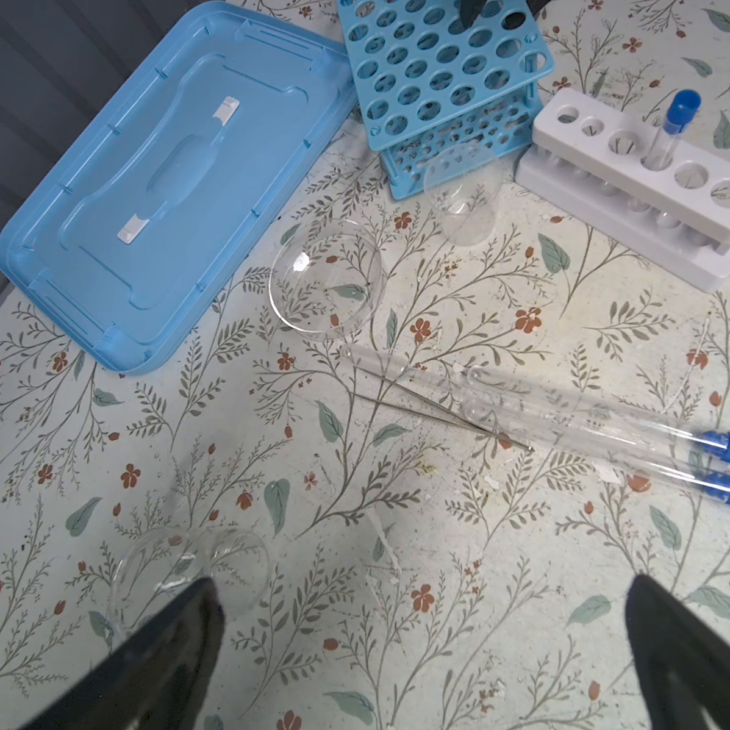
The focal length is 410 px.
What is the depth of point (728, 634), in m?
0.214
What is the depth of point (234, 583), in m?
0.273
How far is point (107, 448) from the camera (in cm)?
32.3
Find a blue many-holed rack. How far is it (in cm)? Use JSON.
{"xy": [446, 80], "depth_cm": 28.6}
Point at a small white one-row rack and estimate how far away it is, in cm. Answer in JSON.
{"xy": [682, 211], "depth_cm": 23.7}
